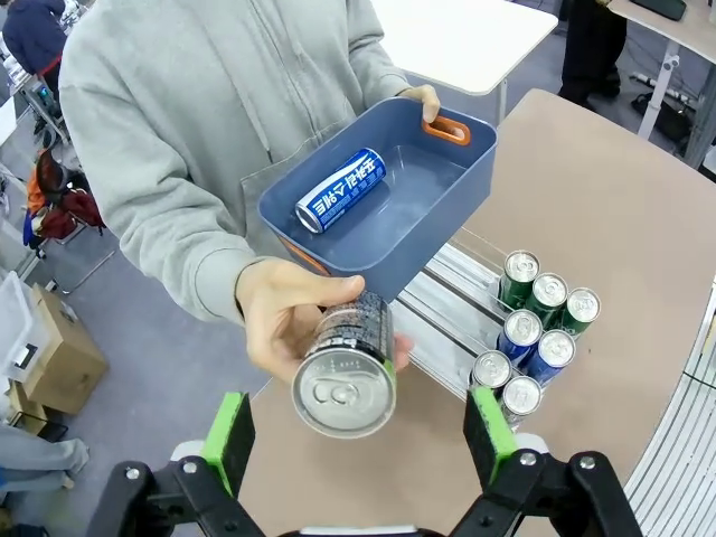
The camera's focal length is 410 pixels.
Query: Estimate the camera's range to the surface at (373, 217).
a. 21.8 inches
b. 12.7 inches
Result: a.
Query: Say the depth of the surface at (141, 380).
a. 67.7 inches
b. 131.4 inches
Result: a.
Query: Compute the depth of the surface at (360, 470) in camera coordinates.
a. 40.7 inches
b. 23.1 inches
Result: b.
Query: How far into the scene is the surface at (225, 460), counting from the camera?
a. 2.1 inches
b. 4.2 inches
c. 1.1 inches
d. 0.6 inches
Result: b.
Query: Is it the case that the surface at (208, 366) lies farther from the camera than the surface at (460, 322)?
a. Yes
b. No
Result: a.
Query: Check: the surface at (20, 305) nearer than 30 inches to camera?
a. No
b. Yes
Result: a.
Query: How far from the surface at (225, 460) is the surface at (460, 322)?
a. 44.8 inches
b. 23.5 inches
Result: b.
